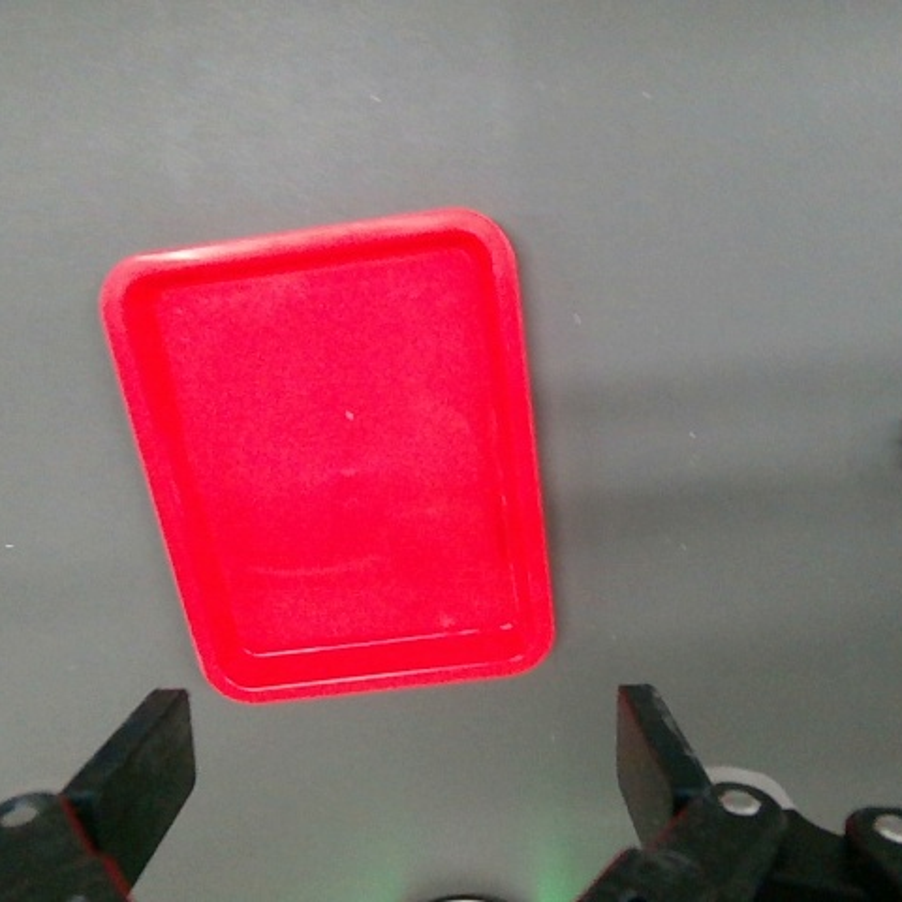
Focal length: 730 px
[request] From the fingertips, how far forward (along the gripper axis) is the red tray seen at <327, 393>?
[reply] Something like 13.6 in.
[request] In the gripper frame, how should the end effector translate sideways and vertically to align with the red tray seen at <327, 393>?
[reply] The gripper should go 3.0 in to the left and 3.0 in up.
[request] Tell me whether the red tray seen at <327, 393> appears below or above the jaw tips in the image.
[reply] In the image, the red tray seen at <327, 393> is above the jaw tips.
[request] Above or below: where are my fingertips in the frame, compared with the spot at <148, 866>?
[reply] In the frame, the fingertips are above the spot at <148, 866>.
